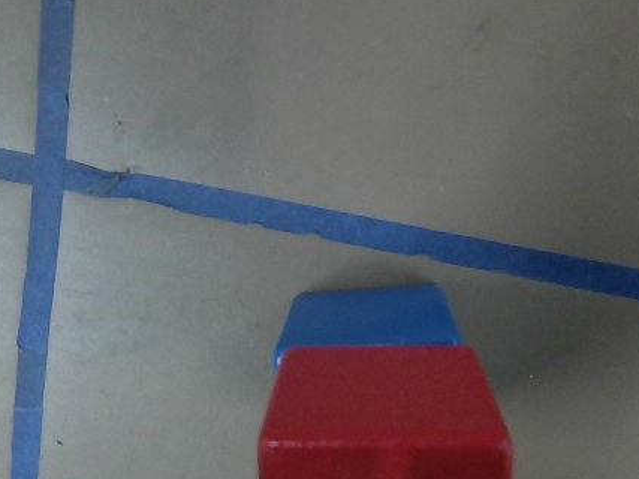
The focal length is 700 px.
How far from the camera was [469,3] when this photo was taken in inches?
8.07

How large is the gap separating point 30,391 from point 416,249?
142mm

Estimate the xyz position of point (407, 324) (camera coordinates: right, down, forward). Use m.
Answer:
(0.024, 0.023, 0.189)

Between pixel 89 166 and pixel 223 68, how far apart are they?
0.174 ft

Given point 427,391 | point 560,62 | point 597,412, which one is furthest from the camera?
point 597,412

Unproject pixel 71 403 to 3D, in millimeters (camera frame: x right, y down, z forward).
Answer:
(-86, 57, 241)

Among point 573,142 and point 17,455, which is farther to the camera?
point 17,455

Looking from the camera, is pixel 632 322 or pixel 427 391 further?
pixel 632 322

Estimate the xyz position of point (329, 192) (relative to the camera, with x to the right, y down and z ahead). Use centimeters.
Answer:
(0.3, -1.5, 21.9)

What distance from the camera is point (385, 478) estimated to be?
13.3 centimetres

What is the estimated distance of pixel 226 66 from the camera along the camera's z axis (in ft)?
0.699

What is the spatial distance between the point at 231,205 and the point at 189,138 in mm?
24

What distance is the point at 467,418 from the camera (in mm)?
139

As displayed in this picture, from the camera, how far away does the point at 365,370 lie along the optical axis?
0.163 meters

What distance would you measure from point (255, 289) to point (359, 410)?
9.1cm

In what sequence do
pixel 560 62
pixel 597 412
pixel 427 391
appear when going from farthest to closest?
pixel 597 412 → pixel 560 62 → pixel 427 391

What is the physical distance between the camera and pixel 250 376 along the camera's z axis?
0.234m

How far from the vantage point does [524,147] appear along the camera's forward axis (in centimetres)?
21.3

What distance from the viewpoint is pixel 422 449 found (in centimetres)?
13.2

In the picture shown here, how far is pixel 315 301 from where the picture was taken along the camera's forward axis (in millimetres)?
218

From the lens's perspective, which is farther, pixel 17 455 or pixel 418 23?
pixel 17 455

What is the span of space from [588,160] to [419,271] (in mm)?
61

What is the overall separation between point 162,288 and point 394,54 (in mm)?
104
